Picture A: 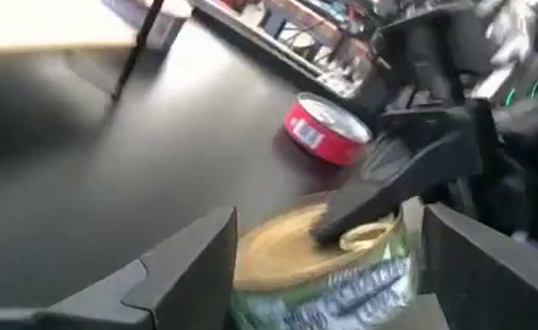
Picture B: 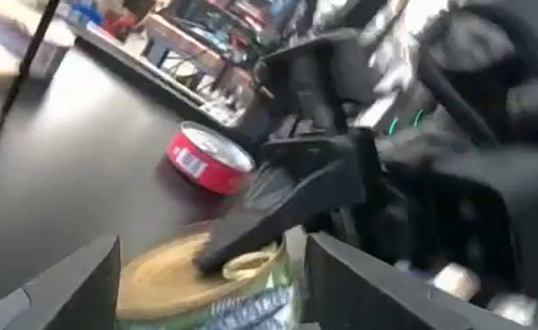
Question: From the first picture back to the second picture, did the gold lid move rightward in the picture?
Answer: No

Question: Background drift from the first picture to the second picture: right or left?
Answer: Left

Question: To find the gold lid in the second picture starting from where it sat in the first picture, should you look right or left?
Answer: Left

